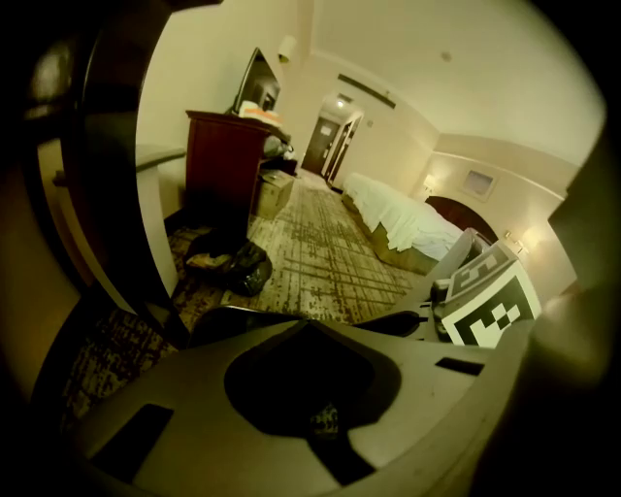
(1) How far does the camera sit from point x=298, y=144?
[A] 9.3 feet
[B] 4.4 feet
[C] 2.1 feet
Solution: A
(2) Please report the distance between the lens and point x=369, y=156.
[A] 37.9 feet
[B] 10.0 feet
[C] 73.7 feet
[D] 19.4 feet
Solution: B
(3) Please estimate how far point x=369, y=156 lies from point x=386, y=291.
[A] 10.8 feet
[B] 5.2 feet
Solution: A
(4) Point x=375, y=180 is how far from point x=303, y=194?
[A] 15.9 feet
[B] 3.4 feet
[C] 7.4 feet
[D] 34.1 feet
Solution: C
(5) Camera distance of point x=386, y=291?
[A] 1.6 feet
[B] 3.4 feet
Solution: B
(6) Tell me the distance from the camera to point x=375, y=180.
[A] 18.1 feet
[B] 30.2 feet
[C] 10.9 feet
Solution: C
(7) Give me the depth of point x=406, y=243.
[A] 3.7 feet
[B] 1.8 feet
Solution: A
(8) how far away is point x=298, y=144 from point x=341, y=184
[A] 1.3 feet
[B] 4.6 feet
[C] 8.7 feet
[D] 2.4 feet
Solution: B
